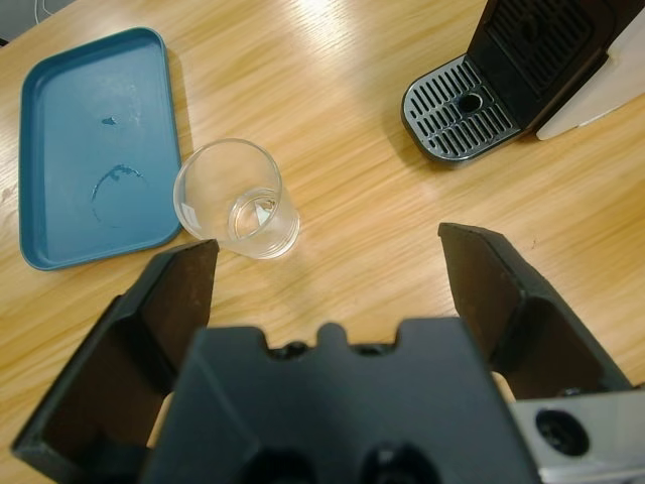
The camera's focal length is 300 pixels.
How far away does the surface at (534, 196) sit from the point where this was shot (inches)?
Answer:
About 10.1 inches
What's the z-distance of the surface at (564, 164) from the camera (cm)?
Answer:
About 25.7 centimeters
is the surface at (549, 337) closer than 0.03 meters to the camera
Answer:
No
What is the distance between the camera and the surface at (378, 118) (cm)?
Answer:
About 28.0 centimeters
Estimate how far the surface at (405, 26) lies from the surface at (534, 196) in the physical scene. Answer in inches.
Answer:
About 8.0 inches
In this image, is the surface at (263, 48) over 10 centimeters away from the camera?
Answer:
Yes
